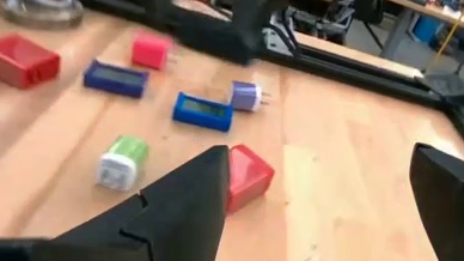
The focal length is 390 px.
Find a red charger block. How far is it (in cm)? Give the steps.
Position in the image: (12, 60)
Edges: (6, 83), (27, 40)
Span in pixels = sqrt((27 - 6)^2 + (83 - 40)^2) = 48 px
True span: about 4.9 cm
Depth = focal length * true span / span in pixels = 390 * 4.9 / 48 = 39.8 cm
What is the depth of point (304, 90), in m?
0.57
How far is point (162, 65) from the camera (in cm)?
48.7
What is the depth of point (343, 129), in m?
0.51
